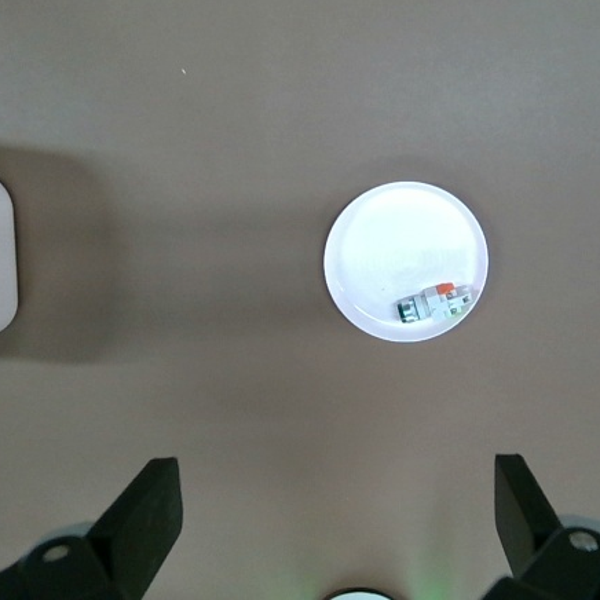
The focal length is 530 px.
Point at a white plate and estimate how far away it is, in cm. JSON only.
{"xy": [405, 238], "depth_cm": 60.9}
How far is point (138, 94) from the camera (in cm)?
58.1
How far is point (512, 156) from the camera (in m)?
0.59
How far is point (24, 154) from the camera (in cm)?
59.7
